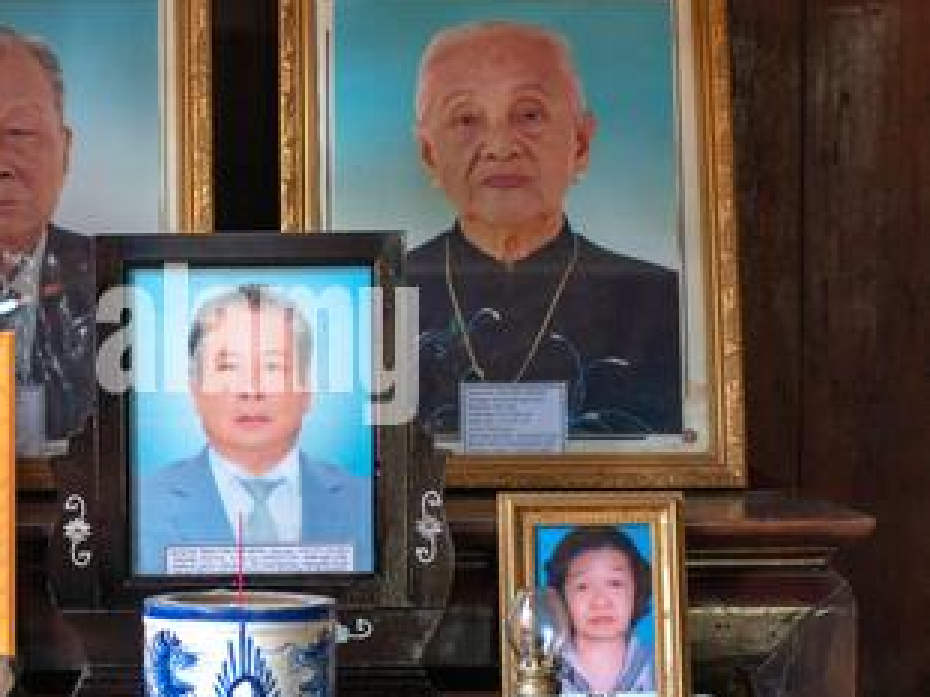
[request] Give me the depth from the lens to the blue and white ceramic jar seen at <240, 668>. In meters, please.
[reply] 2.494
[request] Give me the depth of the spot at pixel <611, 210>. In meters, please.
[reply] 2.919
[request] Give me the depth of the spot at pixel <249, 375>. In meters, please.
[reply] 2.670
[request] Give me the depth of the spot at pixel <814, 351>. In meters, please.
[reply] 3.059
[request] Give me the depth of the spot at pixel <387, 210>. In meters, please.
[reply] 2.911
